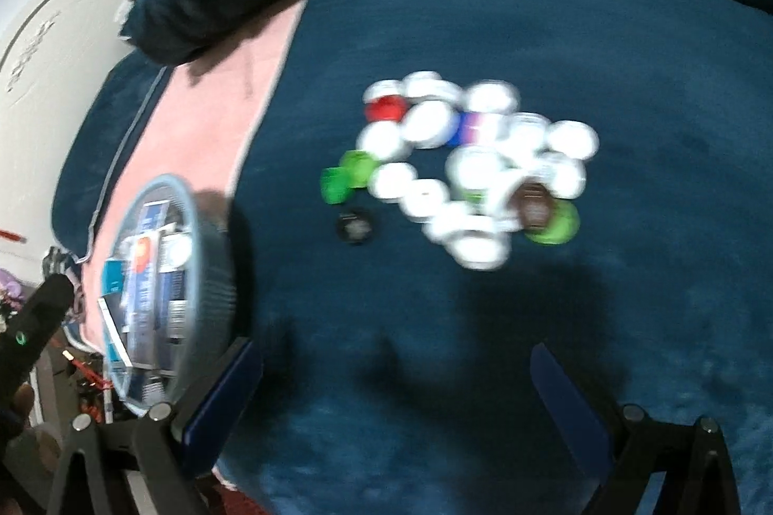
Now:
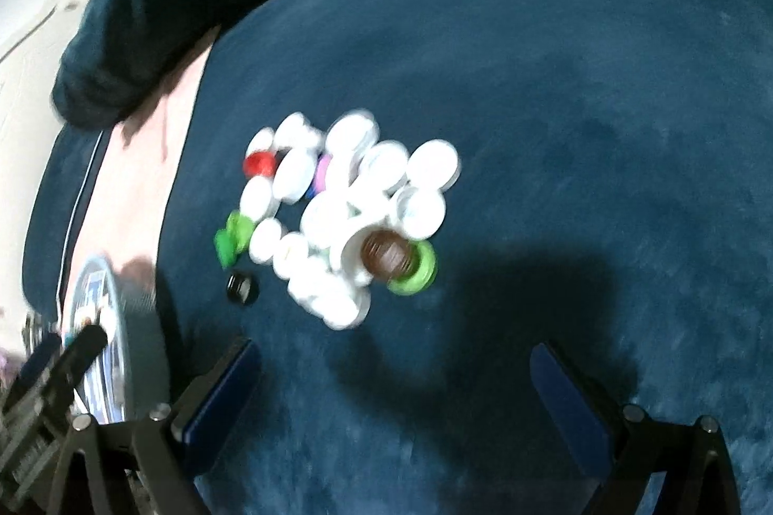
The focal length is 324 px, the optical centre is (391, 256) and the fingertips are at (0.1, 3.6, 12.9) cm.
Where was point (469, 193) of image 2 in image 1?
[599, 170]
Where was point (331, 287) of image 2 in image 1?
[476, 230]
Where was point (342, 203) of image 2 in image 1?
[494, 155]
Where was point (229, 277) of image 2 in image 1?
[336, 215]
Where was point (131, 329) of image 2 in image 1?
[207, 257]
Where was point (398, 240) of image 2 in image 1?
[546, 197]
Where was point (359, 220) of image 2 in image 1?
[515, 173]
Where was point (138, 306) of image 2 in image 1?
[211, 235]
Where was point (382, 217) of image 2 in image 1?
[535, 174]
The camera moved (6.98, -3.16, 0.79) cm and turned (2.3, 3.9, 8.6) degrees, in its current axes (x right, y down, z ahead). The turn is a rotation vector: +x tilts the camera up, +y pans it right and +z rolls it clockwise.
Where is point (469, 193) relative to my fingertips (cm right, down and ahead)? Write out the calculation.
Same point in image 1: (599, 170)
Lens distortion: too large to triangulate
Depth ≈ 17.9 cm
Right of the camera ≈ 4.4 cm
Down from the camera ≈ -3.6 cm
Offset = (right, down, depth) - fingertips = (4.4, -3.6, 17.9) - (0.1, 3.6, 12.9) = (4.3, -7.2, 5.0) cm
Between the fingers? no
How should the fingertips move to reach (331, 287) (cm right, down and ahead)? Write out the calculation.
Same point in image 1: (476, 230)
Lens distortion: small
Without the rotation = (476, 230) rotated by (-2.3, -3.9, -8.6) degrees = (449, 233)
Shift in x = 449 - 331 = 118 px
Pixels from centre = 449 - 391 = 58 px
Depth = (focal length * move right - pixels from centre * move ahead) / shift = (324 * 6.98 - 58 * 0.79) / 118 = (2261.52 - 45.82) / 118 = 2215.7 / 118 = 18.8 cm
Right of the camera = (x - centre x) * depth / focal length = (331 - 391) * 18.8 / 324 = -3.5 cm
Down from the camera = (y - centre y) * depth / focal length = (287 - 256) * 18.8 / 324 = 1.8 cm
Offset = (right, down, depth) - fingertips = (-3.5, 1.8, 18.8) - (0.1, 3.6, 12.9) = (-3.6, -1.8, 5.9) cm
Between the fingers? no
